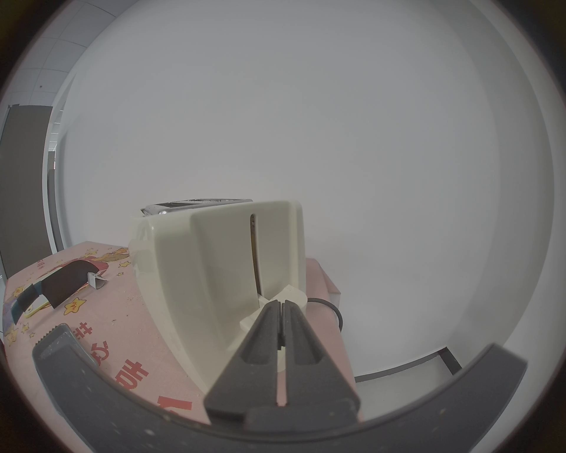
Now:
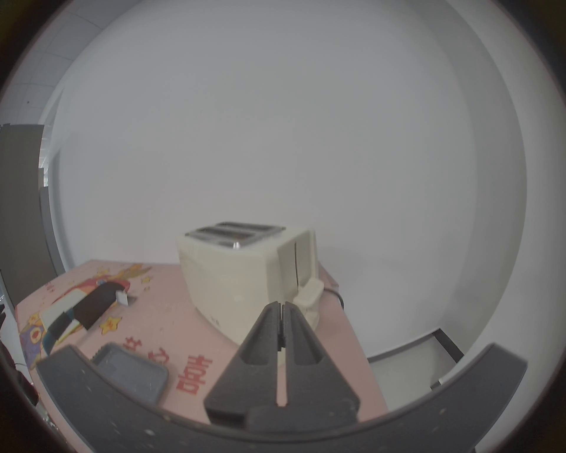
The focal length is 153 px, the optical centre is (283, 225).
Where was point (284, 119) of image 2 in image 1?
[280, 94]
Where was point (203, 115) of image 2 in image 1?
[191, 95]
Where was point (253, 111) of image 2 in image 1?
[245, 87]
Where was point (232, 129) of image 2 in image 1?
[220, 108]
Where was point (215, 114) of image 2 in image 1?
[203, 93]
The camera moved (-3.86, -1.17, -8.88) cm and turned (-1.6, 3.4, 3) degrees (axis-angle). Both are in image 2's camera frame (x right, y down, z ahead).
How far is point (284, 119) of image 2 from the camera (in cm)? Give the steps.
Same point in image 1: (280, 94)
Lens distortion: too large to triangulate
Depth: about 34.3 cm
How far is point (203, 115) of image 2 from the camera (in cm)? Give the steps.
Same point in image 1: (191, 95)
Lens distortion: too large to triangulate
Depth: about 33.6 cm
